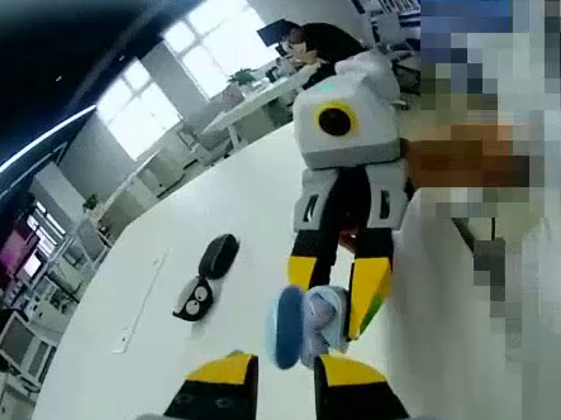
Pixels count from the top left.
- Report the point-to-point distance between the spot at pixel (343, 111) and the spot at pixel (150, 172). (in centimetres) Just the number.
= 537.9
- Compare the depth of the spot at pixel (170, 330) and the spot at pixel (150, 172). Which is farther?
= spot at pixel (150, 172)
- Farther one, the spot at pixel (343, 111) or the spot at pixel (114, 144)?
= spot at pixel (114, 144)
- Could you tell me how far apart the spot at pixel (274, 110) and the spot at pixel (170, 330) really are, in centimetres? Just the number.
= 331.2
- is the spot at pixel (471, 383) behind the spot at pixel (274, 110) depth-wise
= No
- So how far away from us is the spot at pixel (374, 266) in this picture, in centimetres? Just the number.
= 14.5
